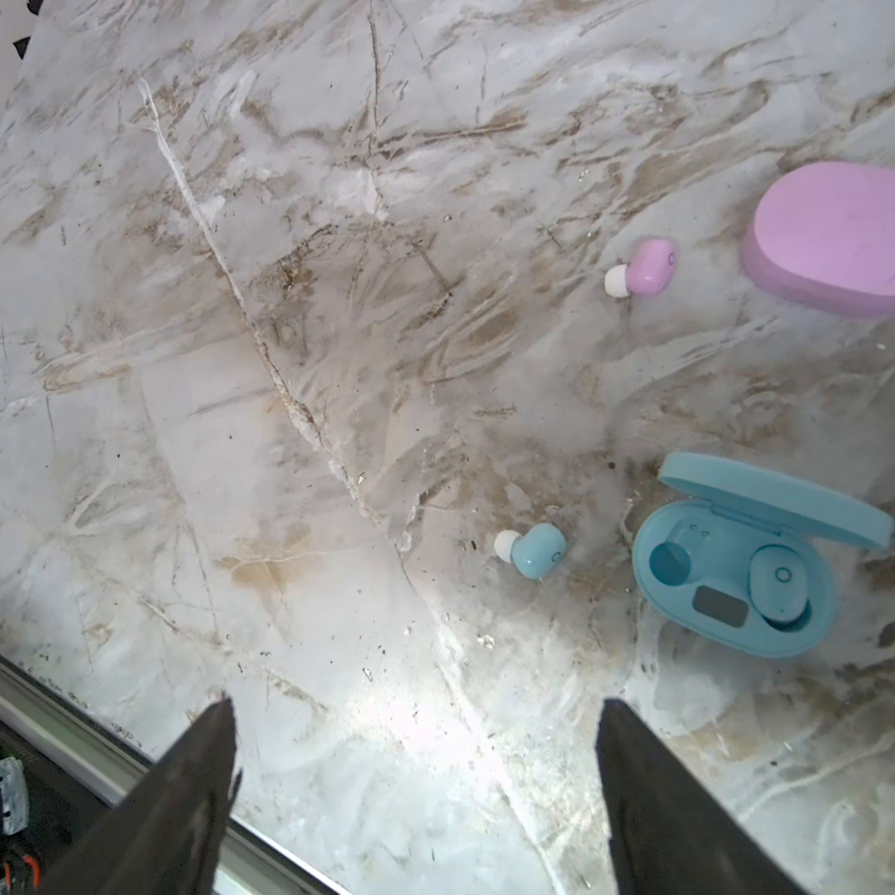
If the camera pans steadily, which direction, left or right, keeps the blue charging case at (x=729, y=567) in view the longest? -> right
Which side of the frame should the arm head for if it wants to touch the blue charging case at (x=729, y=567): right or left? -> right
